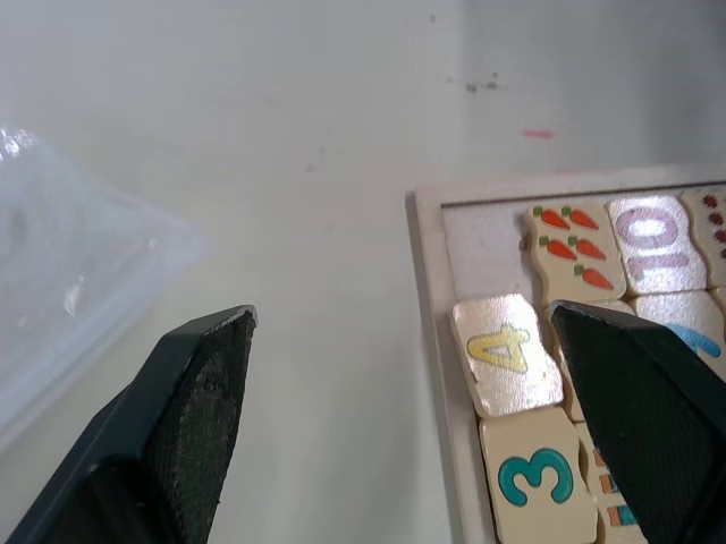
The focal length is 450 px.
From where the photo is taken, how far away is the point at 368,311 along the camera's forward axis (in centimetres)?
15.1

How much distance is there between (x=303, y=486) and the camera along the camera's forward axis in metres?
0.13

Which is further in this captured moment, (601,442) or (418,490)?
(418,490)

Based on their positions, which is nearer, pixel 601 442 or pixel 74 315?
pixel 601 442

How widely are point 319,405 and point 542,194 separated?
0.358 ft

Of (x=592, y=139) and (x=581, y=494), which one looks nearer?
(x=581, y=494)

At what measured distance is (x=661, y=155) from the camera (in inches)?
6.71

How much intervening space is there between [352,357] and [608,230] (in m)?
0.10

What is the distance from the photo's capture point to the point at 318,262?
6.20 inches

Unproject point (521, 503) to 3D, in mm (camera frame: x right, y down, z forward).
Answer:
(45, 66, 126)

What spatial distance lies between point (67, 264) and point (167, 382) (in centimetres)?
11.8

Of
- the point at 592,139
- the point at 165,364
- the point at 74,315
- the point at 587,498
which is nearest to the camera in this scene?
the point at 165,364

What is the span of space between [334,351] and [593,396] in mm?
81

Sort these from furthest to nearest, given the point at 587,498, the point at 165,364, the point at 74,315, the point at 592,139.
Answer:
the point at 592,139, the point at 74,315, the point at 587,498, the point at 165,364

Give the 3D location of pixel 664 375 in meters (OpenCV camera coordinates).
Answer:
(0.045, 0.016, 0.066)

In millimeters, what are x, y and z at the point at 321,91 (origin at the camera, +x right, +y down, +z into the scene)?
(-17, -74, 183)

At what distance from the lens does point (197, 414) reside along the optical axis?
0.229ft

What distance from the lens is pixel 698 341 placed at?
0.14 meters

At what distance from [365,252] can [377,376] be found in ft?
0.14

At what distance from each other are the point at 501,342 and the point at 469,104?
0.320 feet

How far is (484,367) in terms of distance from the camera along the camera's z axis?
0.14m

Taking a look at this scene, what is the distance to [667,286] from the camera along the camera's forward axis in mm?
148

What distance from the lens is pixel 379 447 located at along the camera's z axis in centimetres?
13.7
